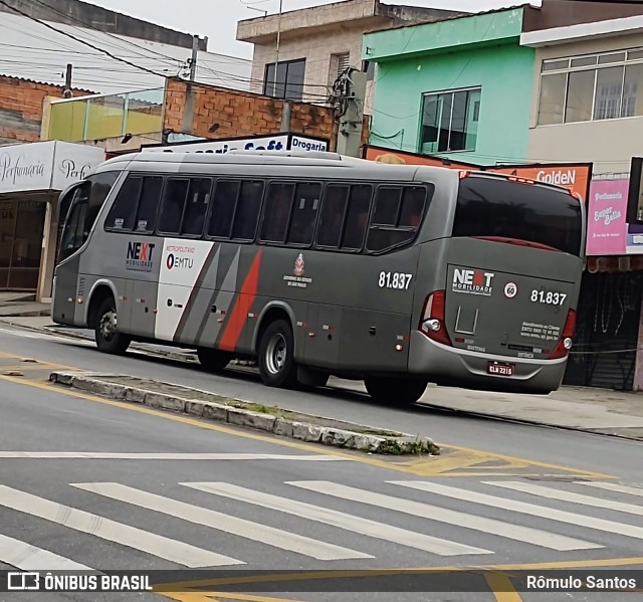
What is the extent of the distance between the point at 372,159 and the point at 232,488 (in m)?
17.0

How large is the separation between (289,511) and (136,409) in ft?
20.2

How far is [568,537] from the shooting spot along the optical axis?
8.62 meters

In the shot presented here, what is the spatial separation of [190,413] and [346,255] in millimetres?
4961

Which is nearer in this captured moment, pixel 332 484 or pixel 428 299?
pixel 332 484

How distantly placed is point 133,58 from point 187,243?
40.5 meters

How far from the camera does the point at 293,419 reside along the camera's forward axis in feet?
44.8

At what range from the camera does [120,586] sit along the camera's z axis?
21.1 feet

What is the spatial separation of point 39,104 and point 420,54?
1779cm

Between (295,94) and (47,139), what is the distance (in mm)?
10909

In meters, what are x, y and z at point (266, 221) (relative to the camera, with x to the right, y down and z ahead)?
(-0.87, -1.26, 20.33)

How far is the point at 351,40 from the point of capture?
44188mm

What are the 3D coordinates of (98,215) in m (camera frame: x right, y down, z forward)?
(-4.16, -1.60, 23.94)

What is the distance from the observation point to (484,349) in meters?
17.9

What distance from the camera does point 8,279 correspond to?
4206 centimetres

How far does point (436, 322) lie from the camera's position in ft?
57.9

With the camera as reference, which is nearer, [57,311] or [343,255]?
[343,255]

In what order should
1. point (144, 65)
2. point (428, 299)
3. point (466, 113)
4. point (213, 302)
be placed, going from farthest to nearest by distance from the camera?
1. point (144, 65)
2. point (466, 113)
3. point (213, 302)
4. point (428, 299)

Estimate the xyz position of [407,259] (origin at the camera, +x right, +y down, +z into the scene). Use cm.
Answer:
(121, -58, 1798)

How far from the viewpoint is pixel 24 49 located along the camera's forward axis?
57.7 m

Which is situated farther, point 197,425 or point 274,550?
point 197,425

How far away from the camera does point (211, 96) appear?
3544cm

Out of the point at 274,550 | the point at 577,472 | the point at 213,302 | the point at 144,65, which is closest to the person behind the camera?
the point at 274,550
